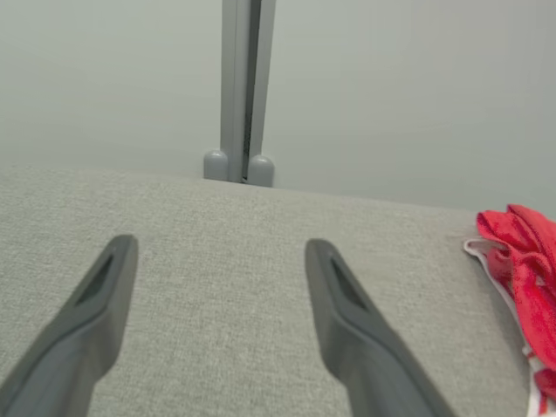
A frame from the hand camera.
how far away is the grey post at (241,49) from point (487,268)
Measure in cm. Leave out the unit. 41.8
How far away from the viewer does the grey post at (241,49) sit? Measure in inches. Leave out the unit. 22.5
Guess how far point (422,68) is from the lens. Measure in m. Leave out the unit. 0.556
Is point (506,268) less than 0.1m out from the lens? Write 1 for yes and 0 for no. 0
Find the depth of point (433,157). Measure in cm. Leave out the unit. 62.3
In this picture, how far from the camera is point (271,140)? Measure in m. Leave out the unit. 0.635
